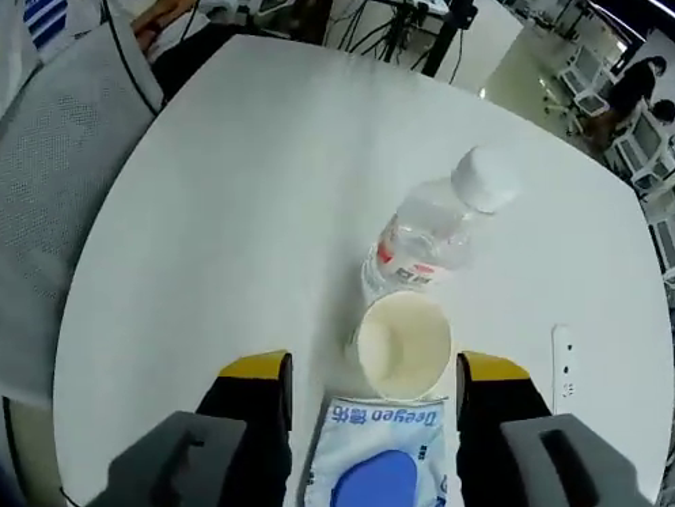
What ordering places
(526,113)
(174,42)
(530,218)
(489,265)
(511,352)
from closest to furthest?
1. (511,352)
2. (489,265)
3. (530,218)
4. (174,42)
5. (526,113)

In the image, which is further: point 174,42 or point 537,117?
point 537,117

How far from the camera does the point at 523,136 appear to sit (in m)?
0.445

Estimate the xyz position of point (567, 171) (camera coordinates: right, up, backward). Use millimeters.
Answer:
(476, 161, -439)

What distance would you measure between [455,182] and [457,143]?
31.1 centimetres

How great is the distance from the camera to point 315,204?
298 mm

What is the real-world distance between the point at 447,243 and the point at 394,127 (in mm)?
279

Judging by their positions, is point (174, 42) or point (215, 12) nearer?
point (174, 42)

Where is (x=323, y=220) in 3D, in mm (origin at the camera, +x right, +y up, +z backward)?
(-14, 33, -292)

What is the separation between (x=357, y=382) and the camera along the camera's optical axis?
235 mm

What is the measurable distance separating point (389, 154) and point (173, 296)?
0.979 ft

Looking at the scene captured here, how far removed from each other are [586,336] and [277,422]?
1.450 ft

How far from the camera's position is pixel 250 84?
1.174 feet

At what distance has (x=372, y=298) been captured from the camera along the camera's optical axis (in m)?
0.263

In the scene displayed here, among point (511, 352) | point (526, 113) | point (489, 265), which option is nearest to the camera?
point (511, 352)

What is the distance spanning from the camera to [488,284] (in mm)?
297

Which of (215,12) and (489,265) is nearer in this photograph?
(489,265)

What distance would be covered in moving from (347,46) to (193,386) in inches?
75.91

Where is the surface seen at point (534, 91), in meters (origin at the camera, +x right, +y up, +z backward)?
(2.185, 1.789, -2.276)

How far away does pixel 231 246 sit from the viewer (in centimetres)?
26.3

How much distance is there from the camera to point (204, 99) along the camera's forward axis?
0.332 m

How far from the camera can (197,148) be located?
299 mm

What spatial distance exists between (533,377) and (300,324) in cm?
27.2
